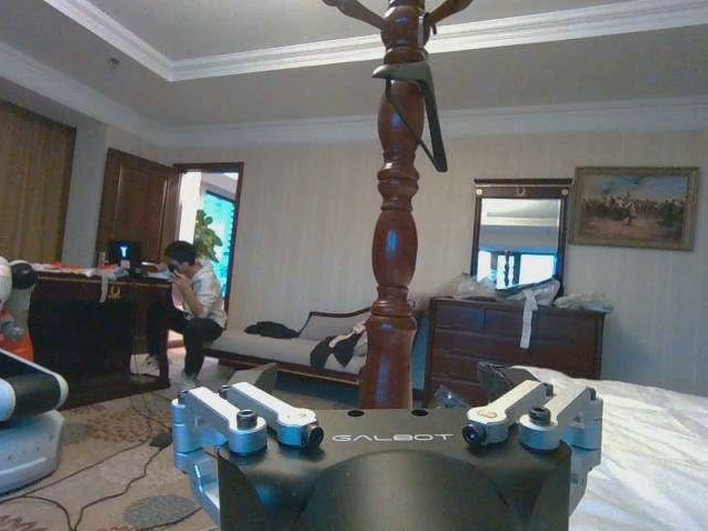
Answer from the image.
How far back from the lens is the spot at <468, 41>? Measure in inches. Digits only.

110.2

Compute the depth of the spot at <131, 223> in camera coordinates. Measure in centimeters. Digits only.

433.3

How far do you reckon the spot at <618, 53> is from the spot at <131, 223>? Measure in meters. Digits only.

4.278

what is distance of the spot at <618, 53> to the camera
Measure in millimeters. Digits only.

2721

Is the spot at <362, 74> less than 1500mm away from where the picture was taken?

no

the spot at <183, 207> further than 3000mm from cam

yes

